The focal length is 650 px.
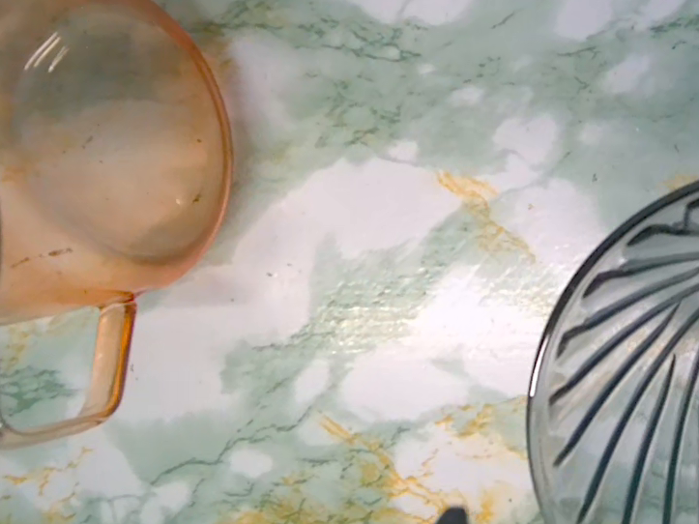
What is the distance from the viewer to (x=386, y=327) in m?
0.245

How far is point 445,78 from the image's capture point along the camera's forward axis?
0.209 metres

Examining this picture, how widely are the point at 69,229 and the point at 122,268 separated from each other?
0.088 ft

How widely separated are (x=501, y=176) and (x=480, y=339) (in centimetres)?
5.6

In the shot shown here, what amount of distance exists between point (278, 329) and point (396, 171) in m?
0.075

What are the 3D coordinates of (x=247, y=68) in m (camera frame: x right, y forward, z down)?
(-0.032, 0.242, -0.063)

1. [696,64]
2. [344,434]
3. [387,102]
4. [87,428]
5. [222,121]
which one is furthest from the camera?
[87,428]

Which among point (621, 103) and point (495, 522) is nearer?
point (621, 103)

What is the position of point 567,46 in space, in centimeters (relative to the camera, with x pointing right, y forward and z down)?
(6.5, 18.6, -6.2)

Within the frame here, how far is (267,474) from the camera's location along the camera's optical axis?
289mm

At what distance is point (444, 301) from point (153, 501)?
0.507 feet

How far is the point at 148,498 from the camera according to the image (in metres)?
0.319

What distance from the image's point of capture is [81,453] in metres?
0.328

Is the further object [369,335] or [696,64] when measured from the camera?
[369,335]

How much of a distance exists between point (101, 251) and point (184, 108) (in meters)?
0.048

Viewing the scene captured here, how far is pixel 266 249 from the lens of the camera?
0.259 metres

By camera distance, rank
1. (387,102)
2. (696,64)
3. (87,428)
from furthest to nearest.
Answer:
1. (87,428)
2. (387,102)
3. (696,64)

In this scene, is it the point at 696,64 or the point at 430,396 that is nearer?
the point at 696,64

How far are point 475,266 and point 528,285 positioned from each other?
1.9 cm

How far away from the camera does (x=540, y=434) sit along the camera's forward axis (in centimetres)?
13.3

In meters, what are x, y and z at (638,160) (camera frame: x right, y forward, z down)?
(0.088, 0.185, -0.029)

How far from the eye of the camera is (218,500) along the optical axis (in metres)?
0.304

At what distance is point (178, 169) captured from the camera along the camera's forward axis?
23.1 centimetres
